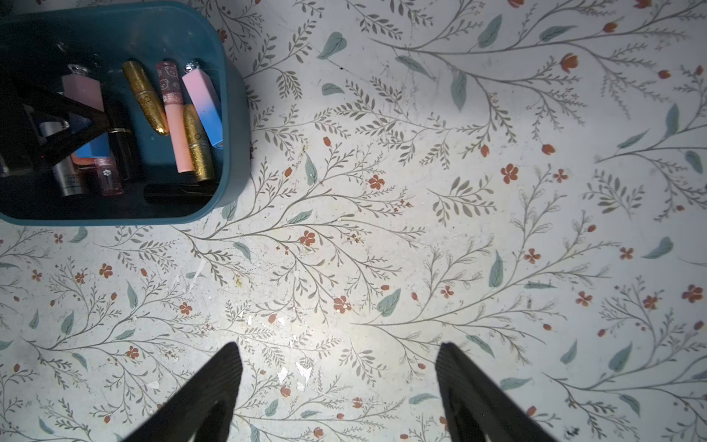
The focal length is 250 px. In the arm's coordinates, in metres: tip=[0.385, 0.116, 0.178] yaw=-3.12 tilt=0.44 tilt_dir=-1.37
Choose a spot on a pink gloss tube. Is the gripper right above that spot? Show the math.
Pink gloss tube: at (170, 86)
Spot straight below the gripper: (356, 262)
Offset right in the picture ≈ -0.185 m
Offset up in the picture ≈ 0.163 m
Picture right, in the arm's axes = (cos(yaw), sin(yaw)) = (cos(-3.12), sin(-3.12)) = (-1.000, -0.022)
Picture up, in the arm's axes = (-sin(yaw), cos(yaw)) = (0.022, -1.000)
Move = offset right · picture right + offset up · picture up = -0.185 · (-1.000, -0.022) + 0.163 · (0.022, -1.000) = (0.189, -0.159) m
New position = tip + move = (0.385, 0.116) + (0.189, -0.159) = (0.574, -0.043) m
Length of the move = √(0.189² + (-0.159)²) = 0.247 m
Lined up (within 0.02 m)? 0.247 ≥ 0.02, so no
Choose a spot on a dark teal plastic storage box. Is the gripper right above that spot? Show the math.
Dark teal plastic storage box: at (101, 35)
Spot straight below the gripper: (356, 262)
Offset right in the picture ≈ -0.230 m
Offset up in the picture ≈ 0.195 m
Picture right, in the arm's axes = (cos(yaw), sin(yaw)) = (cos(-3.12), sin(-3.12)) = (-1.000, -0.022)
Picture up, in the arm's axes = (-sin(yaw), cos(yaw)) = (0.022, -1.000)
Move = offset right · picture right + offset up · picture up = -0.230 · (-1.000, -0.022) + 0.195 · (0.022, -1.000) = (0.234, -0.190) m
New position = tip + move = (0.385, 0.116) + (0.234, -0.190) = (0.619, -0.074) m
Length of the move = √(0.234² + (-0.190)²) = 0.301 m
Lined up (within 0.02 m)? 0.301 ≥ 0.02, so no
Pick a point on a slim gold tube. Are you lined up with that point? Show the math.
Slim gold tube: at (148, 98)
Spot straight below the gripper: (356, 262)
Offset right in the picture ≈ -0.209 m
Offset up in the picture ≈ 0.153 m
Picture right, in the arm's axes = (cos(yaw), sin(yaw)) = (cos(-3.12), sin(-3.12)) = (-1.000, -0.022)
Picture up, in the arm's axes = (-sin(yaw), cos(yaw)) = (0.022, -1.000)
Move = offset right · picture right + offset up · picture up = -0.209 · (-1.000, -0.022) + 0.153 · (0.022, -1.000) = (0.212, -0.148) m
New position = tip + move = (0.385, 0.116) + (0.212, -0.148) = (0.597, -0.032) m
Length of the move = √(0.212² + (-0.148)²) = 0.259 m
Lined up (within 0.02 m)? 0.259 ≥ 0.02, so no
